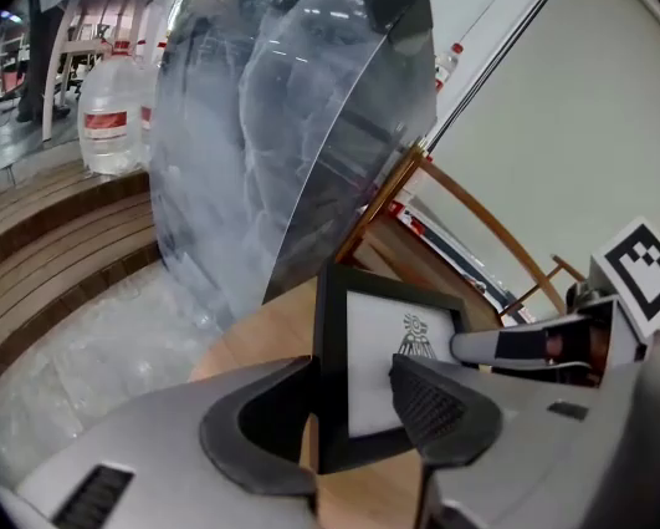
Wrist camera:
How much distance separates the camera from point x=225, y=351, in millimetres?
179 millimetres
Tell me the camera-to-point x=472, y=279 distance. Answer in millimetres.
787 millimetres
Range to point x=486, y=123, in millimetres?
483 millimetres
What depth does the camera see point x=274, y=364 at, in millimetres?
81 millimetres
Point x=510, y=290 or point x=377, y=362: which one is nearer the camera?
point x=377, y=362
